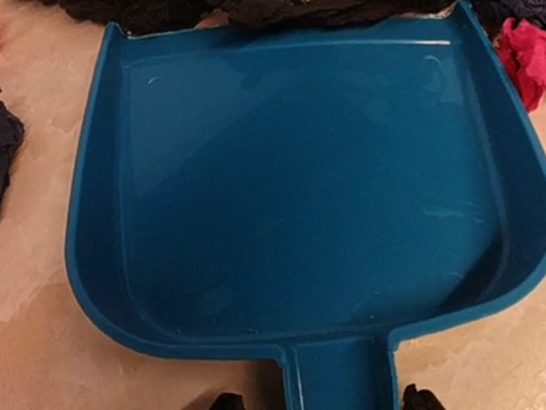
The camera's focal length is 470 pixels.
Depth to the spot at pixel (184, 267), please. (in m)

About 0.117 m

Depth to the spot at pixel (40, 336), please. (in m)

About 0.113 m

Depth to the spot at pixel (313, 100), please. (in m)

About 0.136 m

